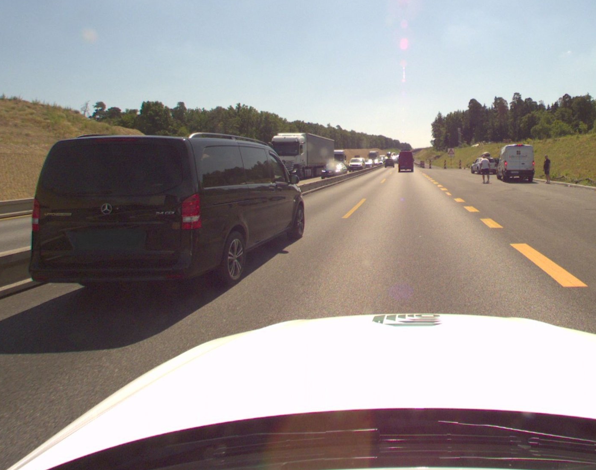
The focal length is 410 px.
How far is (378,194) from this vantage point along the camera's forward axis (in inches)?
739

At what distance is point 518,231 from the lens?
317 inches

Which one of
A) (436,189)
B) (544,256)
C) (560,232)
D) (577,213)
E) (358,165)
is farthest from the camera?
(358,165)

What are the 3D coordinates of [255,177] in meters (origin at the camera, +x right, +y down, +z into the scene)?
(-0.58, -0.87, 6.55)

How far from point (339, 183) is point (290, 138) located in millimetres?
7604

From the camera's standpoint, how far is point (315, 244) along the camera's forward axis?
808cm

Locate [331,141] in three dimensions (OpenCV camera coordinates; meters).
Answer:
(3.91, -10.38, 46.52)

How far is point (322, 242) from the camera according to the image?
8.24 meters

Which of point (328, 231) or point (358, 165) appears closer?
point (328, 231)

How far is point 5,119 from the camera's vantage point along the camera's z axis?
63.1 m

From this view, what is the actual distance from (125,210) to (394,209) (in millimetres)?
10348

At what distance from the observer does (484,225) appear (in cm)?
896

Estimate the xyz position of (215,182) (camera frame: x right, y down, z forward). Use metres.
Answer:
(-0.92, -0.63, 5.23)

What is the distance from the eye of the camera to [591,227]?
796 cm

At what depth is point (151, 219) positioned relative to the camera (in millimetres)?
4083

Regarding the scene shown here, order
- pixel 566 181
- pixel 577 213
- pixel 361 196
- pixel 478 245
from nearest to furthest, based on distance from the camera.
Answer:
pixel 478 245 → pixel 577 213 → pixel 361 196 → pixel 566 181

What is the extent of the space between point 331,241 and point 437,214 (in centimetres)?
452

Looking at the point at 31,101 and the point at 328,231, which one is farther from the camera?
the point at 31,101

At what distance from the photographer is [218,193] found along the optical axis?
5.22 metres

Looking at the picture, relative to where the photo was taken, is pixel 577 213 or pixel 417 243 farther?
pixel 577 213

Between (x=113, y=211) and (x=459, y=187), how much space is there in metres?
20.0

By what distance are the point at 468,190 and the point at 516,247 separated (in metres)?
13.7

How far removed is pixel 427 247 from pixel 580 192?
1406 centimetres
